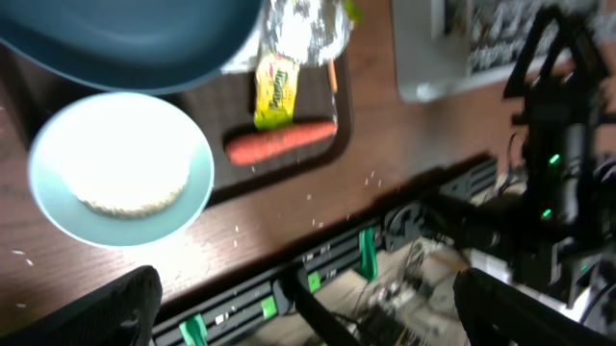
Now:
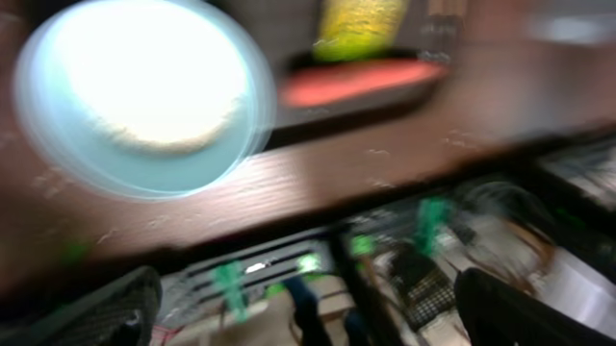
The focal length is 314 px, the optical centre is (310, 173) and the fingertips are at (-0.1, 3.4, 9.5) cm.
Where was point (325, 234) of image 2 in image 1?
[281, 273]
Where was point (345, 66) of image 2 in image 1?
[270, 132]
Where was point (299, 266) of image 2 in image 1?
[265, 310]
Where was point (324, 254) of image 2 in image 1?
[281, 295]
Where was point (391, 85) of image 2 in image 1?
[303, 142]
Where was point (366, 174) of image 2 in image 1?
[305, 217]
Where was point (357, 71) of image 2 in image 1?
[278, 135]
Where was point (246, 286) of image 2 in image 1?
[212, 342]
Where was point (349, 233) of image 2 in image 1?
[303, 270]
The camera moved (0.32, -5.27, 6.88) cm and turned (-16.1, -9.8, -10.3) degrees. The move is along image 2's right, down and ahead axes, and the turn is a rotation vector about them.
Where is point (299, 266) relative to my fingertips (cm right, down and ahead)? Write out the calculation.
Same point in image 1: (265, 310)
Lens distortion: small
Corrected for the turn = (265, 310) rotated by (16.1, 9.8, 10.3) degrees = (306, 209)
Disparity in y = 209 - 266 = -57 px
Pixels from centre = 209 - 173 = 36 px
Depth = (focal length * move down - pixels from centre * move ahead) / disparity = (314 * (-5.27) - 36 * 6.88) / (-57) = (-1654.78 - 247.68) / (-57) = -1902.46 / (-57) = 33.4 cm
Right of the camera = (x - centre x) * depth / focal length = (299 - 310) * 33.4 / 314 = -1.2 cm
Down from the camera = (y - centre y) * depth / focal length = (266 - 173) * 33.4 / 314 = 9.9 cm
Offset = (right, down, depth) - fingertips = (-1.2, 9.9, 33.4) - (-0.1, 3.4, 9.5) = (-1.1, 6.5, 23.9) cm
If I closed now, would that point be between the fingertips? no
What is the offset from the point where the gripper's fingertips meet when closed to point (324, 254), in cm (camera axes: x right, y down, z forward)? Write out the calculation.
Same point in image 1: (281, 295)
Lens distortion: small
Corrected for the turn = (281, 295) rotated by (16.1, 9.8, 10.3) degrees = (323, 199)
Disparity in y = 199 - 254 = -55 px
Pixels from centre = 199 - 173 = 26 px
Depth = (focal length * move down - pixels from centre * move ahead) / disparity = (314 * (-5.27) - 26 * 6.88) / (-55) = (-1654.78 - 178.88) / (-55) = -1833.66 / (-55) = 33.3 cm
Right of the camera = (x - centre x) * depth / focal length = (324 - 310) * 33.3 / 314 = 1.5 cm
Down from the camera = (y - centre y) * depth / focal length = (254 - 173) * 33.3 / 314 = 8.6 cm
Offset = (right, down, depth) - fingertips = (1.5, 8.6, 33.3) - (-0.1, 3.4, 9.5) = (1.6, 5.2, 23.8) cm
If I closed now, would that point be between the fingertips? no
